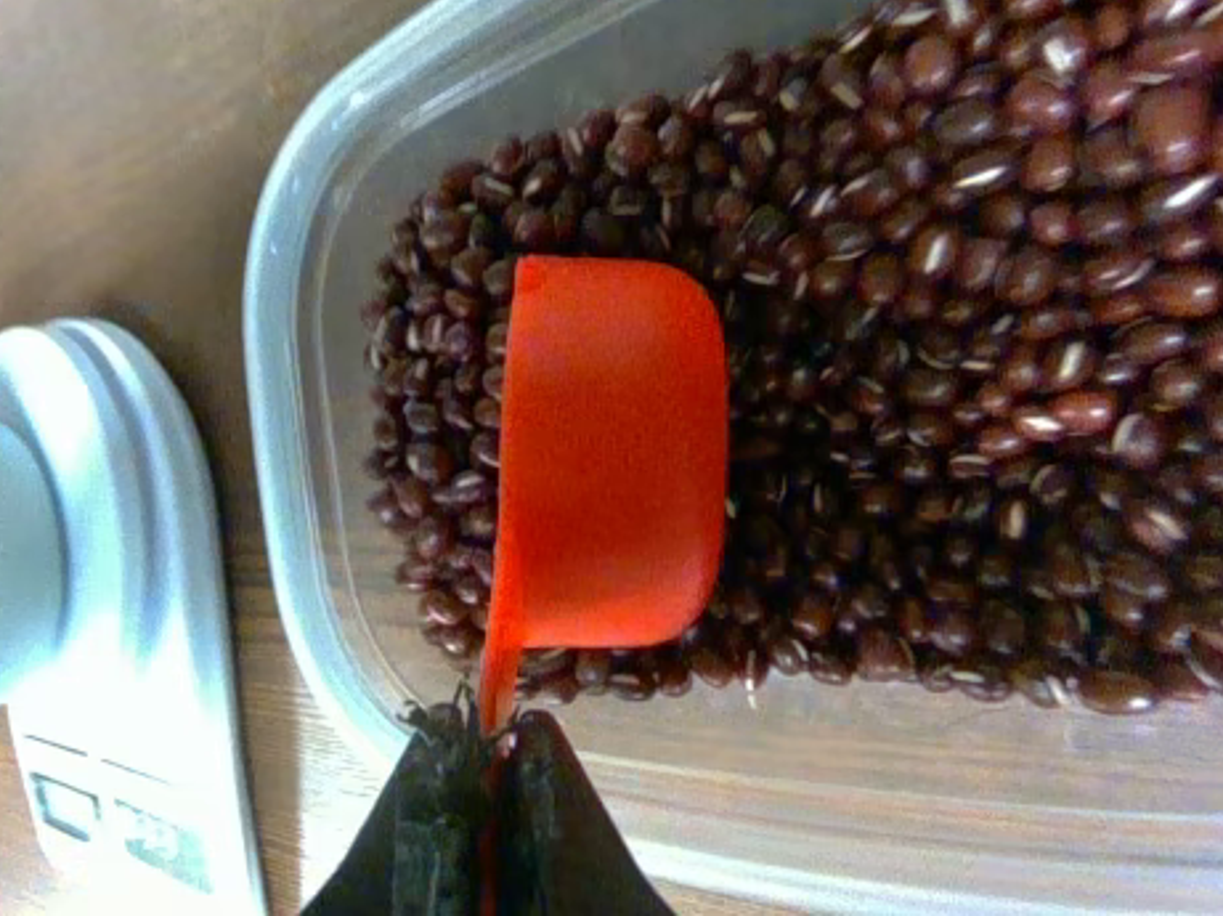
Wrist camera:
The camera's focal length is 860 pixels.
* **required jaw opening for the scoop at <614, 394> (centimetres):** 3
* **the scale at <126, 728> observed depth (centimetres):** 30
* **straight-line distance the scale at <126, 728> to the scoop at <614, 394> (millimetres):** 263
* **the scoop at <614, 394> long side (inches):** 2
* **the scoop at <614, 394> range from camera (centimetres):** 10
